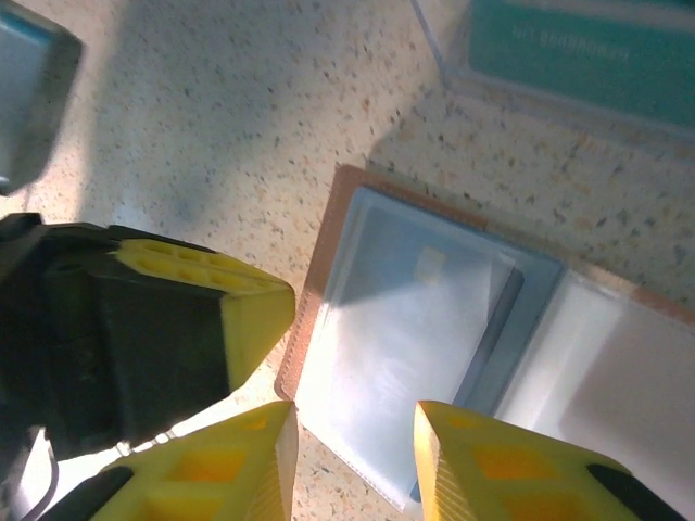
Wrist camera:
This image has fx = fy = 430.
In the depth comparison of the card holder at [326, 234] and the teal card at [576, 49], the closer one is the teal card.
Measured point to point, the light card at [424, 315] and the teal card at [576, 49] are 3.1 inches apart.
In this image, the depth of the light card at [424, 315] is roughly 5.1 inches.
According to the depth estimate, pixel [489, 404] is 4.9 inches from the camera.
